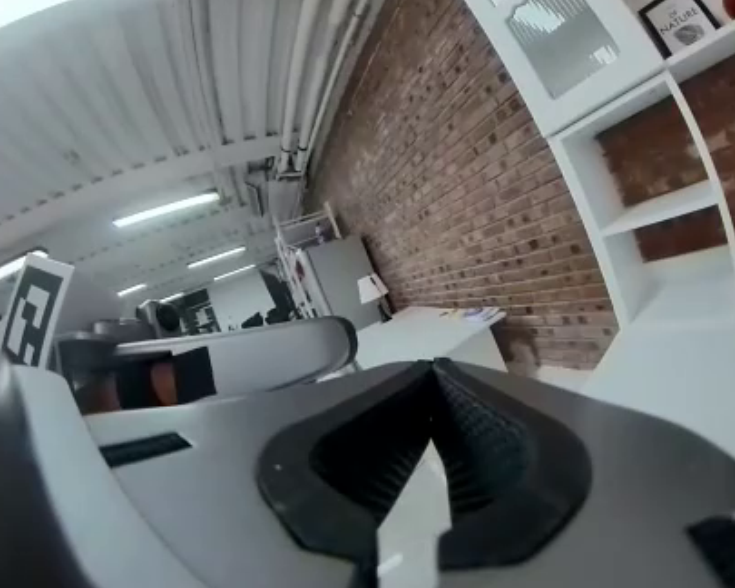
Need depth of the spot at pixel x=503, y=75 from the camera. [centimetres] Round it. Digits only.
70
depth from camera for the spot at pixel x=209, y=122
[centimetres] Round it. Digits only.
216
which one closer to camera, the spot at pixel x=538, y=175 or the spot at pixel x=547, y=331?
spot at pixel x=538, y=175
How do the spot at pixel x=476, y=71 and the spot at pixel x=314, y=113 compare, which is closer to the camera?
spot at pixel x=476, y=71
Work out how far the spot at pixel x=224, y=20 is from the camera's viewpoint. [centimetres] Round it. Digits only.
121
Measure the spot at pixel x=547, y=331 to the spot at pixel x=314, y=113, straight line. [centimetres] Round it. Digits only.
229
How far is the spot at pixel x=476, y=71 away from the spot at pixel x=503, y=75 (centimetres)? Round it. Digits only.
14
